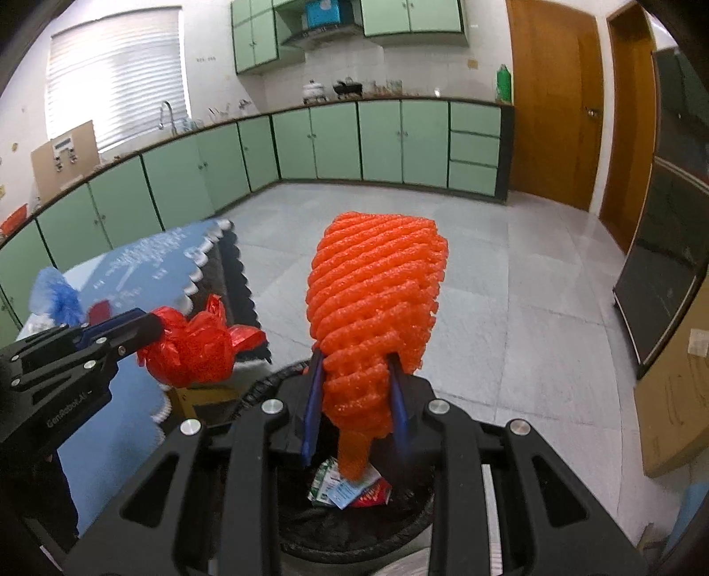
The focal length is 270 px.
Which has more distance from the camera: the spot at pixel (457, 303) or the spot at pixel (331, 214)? the spot at pixel (331, 214)
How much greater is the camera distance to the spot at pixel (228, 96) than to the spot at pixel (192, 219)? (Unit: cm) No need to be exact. 30 centimetres
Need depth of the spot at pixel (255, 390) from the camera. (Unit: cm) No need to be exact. 41 centimetres
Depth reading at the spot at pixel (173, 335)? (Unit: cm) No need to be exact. 13 centimetres
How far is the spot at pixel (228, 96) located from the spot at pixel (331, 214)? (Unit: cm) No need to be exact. 195 centimetres
